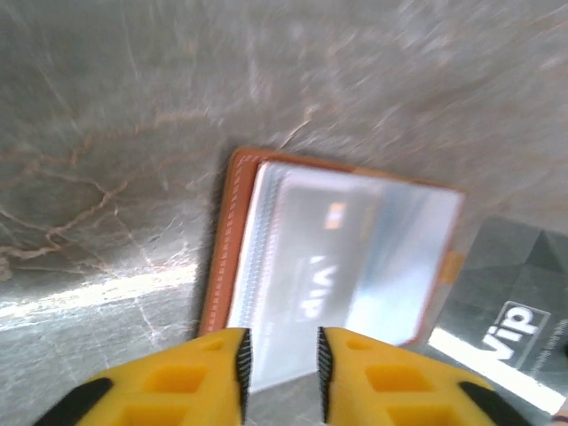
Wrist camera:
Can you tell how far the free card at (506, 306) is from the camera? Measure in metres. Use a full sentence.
The distance from the camera to the free card at (506, 306) is 0.13 m.
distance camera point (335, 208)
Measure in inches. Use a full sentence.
Point (335, 208) has a depth from the camera of 6 in.
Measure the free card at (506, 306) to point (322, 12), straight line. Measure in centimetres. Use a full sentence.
Measured in 3D, the distance from the free card at (506, 306) to point (322, 12) is 13 cm.
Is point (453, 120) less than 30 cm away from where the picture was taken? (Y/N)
Y.
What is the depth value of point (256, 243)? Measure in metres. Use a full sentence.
In this image, the depth of point (256, 243) is roughly 0.13 m.
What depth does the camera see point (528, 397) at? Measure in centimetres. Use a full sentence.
Point (528, 397) appears at a camera distance of 13 cm.
